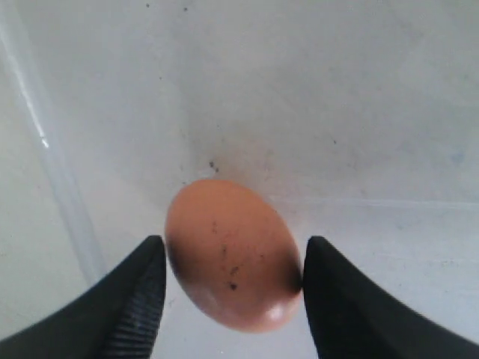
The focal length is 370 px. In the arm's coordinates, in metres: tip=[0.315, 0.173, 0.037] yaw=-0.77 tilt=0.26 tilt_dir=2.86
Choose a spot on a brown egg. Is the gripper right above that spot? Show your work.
Brown egg: pixel (231, 253)
Where the gripper would land: (236, 261)
Offset right in the image ≈ -0.001 m
Offset up in the image ≈ 0.008 m
Image right, in the arm's axes = (cos(yaw), sin(yaw)) = (cos(-0.77), sin(-0.77)) = (0.718, -0.696)
Image up, in the arm's axes = (-sin(yaw), cos(yaw)) = (0.696, 0.718)
Move = offset right * image right + offset up * image up = -0.001 * (0.718, -0.696) + 0.008 * (0.696, 0.718) = (0.005, 0.006) m
New position = tip + move = (0.315, 0.173) + (0.005, 0.006) = (0.320, 0.179) m
Length of the move = sqrt(0.005^2 + 0.006^2) = 0.008 m
Lined up (within 0.02 m)? 0.008 < 0.02, so yes
